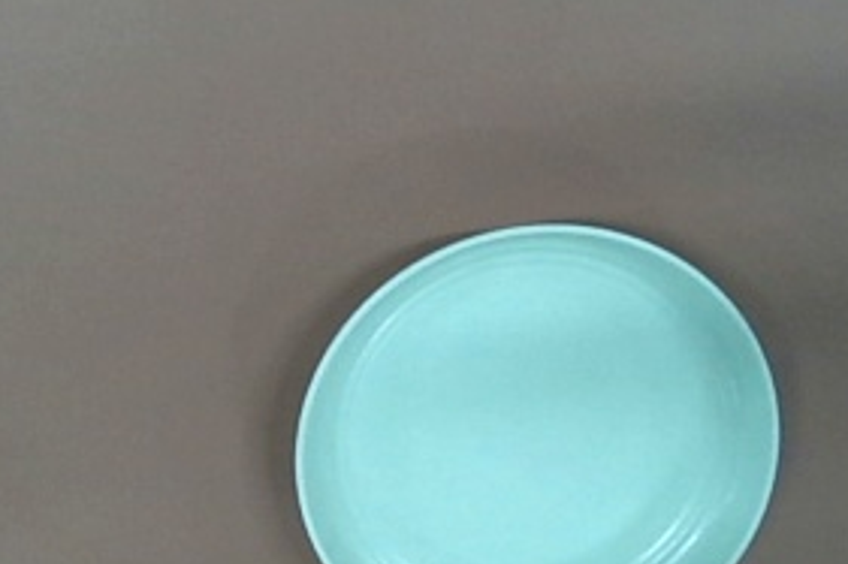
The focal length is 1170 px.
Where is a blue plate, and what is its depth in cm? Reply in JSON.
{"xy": [541, 423], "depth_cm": 49.4}
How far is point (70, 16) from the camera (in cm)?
44.1
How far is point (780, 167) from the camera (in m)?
0.469
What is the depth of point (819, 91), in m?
0.460
